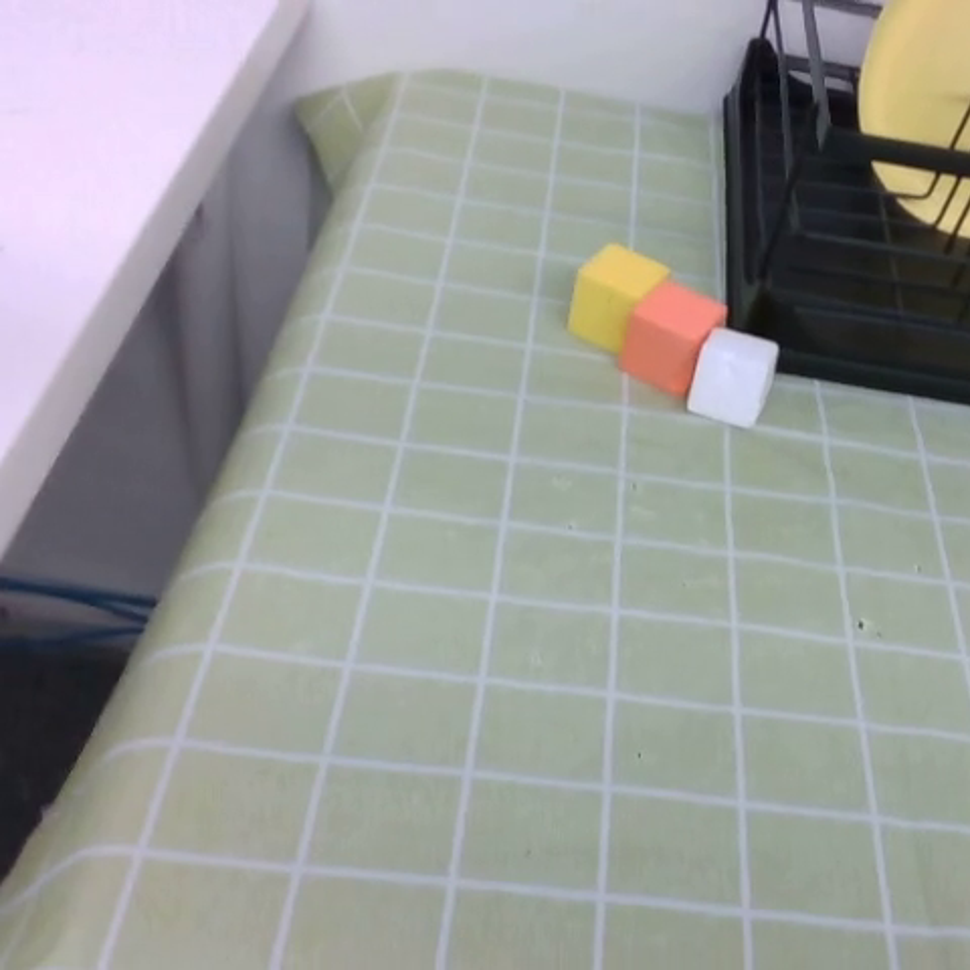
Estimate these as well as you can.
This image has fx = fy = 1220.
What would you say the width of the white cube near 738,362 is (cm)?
Around 3.3 cm
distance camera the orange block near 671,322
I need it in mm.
Around 557 mm
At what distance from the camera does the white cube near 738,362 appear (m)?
Around 0.548 m
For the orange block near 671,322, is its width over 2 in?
Nope
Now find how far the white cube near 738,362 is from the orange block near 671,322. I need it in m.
Around 0.037 m
